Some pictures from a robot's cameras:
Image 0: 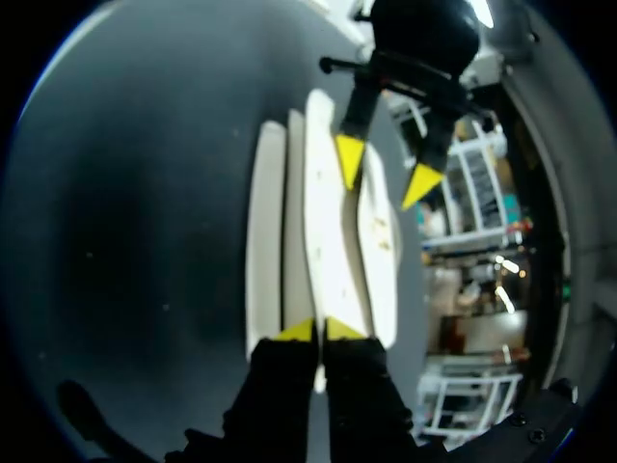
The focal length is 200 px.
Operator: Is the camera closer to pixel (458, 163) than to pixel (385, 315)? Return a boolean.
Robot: False
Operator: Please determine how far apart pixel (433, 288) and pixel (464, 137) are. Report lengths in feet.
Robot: 8.9ft
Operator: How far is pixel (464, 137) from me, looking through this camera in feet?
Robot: 6.7ft
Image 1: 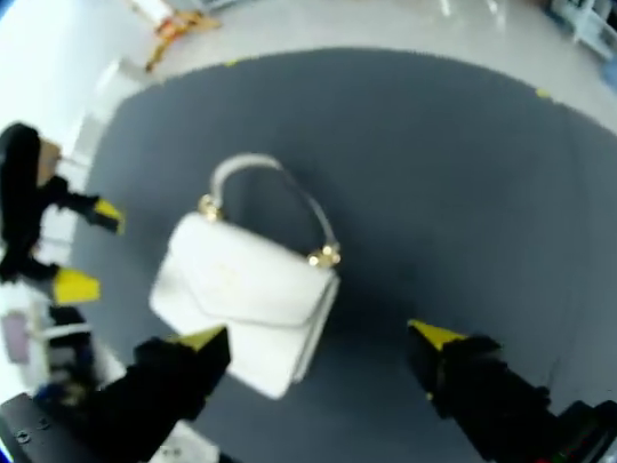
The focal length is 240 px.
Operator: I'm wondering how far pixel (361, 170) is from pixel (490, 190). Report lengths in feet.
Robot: 0.5ft
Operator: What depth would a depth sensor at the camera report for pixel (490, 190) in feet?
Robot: 0.7ft
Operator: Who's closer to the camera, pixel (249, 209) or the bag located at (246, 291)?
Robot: The bag located at (246, 291)
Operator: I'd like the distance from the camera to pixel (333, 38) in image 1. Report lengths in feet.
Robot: 4.3ft
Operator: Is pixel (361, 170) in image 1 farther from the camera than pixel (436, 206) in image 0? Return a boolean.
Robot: False
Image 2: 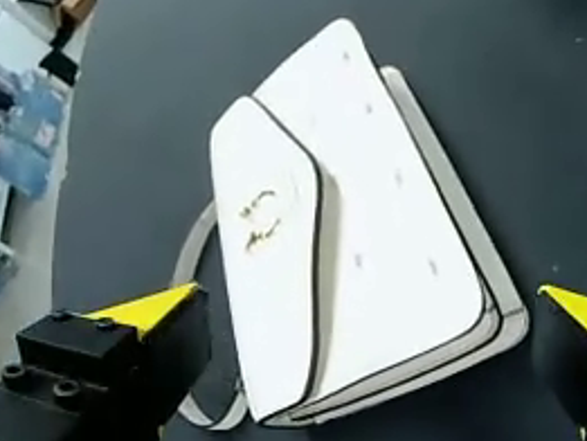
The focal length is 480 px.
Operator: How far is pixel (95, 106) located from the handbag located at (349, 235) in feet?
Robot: 1.9ft
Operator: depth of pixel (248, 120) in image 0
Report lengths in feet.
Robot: 0.5ft
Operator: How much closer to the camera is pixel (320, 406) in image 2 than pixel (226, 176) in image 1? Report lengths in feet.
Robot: 0.4ft
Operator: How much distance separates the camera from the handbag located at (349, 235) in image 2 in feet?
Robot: 0.7ft
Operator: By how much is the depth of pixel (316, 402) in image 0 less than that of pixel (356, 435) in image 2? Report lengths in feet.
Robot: 0.3ft
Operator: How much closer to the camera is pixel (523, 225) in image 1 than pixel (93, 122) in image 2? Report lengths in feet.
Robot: 1.5ft
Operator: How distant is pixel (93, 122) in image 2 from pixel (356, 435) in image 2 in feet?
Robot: 1.9ft
